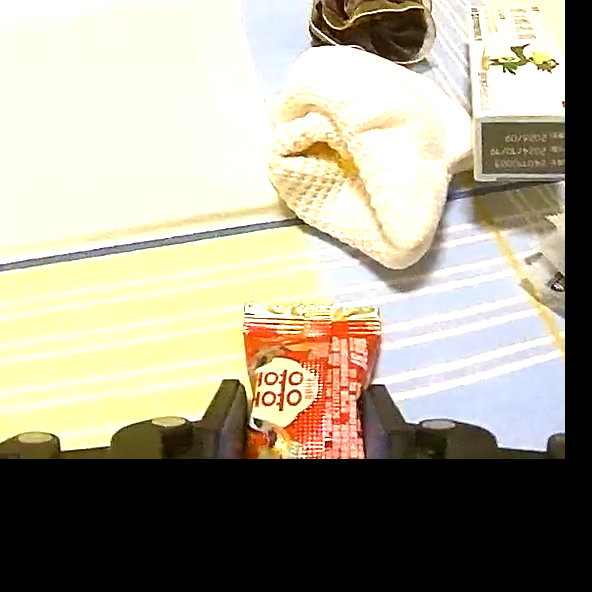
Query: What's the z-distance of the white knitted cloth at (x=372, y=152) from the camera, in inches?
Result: around 7 inches
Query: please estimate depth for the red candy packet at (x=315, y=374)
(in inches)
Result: around 6 inches
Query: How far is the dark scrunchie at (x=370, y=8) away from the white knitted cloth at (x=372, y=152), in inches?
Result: around 4 inches
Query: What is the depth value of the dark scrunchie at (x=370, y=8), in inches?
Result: around 10 inches
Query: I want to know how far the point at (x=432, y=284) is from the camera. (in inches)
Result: around 8 inches
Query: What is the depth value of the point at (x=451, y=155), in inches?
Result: around 8 inches
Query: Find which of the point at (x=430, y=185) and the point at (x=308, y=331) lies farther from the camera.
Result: the point at (x=430, y=185)
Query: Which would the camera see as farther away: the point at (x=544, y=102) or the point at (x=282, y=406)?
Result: the point at (x=544, y=102)
